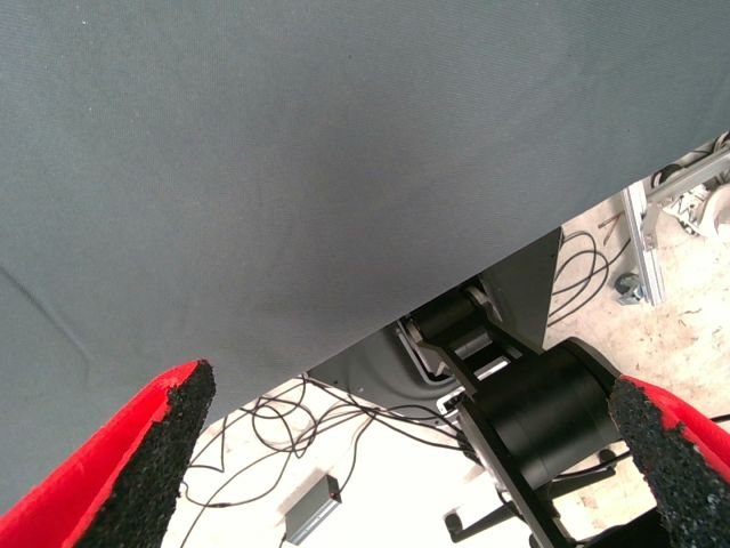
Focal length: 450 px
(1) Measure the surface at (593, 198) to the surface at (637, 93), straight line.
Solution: 0.06 metres
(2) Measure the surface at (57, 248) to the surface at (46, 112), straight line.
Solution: 0.06 metres
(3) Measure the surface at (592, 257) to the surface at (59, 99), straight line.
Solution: 1.25 metres
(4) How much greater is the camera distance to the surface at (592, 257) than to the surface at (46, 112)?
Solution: 1.02 metres
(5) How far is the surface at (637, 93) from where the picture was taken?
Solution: 0.23 metres
